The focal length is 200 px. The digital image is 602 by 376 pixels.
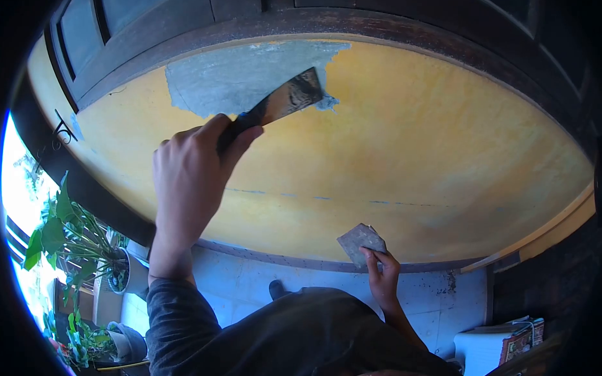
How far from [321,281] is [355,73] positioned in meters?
1.493

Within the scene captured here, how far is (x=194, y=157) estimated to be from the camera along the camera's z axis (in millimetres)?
162

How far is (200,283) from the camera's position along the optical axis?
1479mm

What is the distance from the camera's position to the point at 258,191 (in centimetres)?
48.5

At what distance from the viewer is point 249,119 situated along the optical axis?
209 mm

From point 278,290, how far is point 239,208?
1.207 metres

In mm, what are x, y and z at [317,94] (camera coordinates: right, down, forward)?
(20, -115, 226)

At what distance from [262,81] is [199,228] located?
0.194 meters

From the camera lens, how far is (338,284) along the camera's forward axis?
1.369m

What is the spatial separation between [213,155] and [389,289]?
406 millimetres

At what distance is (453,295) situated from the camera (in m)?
1.082

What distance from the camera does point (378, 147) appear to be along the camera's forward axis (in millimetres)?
295

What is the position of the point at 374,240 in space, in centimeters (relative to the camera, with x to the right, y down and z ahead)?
(15.9, 11.4, 40.0)

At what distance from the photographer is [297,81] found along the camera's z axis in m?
0.204

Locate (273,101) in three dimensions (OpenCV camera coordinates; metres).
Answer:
(-0.032, -0.098, 0.208)

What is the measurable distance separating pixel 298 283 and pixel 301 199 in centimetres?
115.9

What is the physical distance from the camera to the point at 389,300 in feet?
1.144

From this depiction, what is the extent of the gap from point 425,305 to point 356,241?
1.371 meters
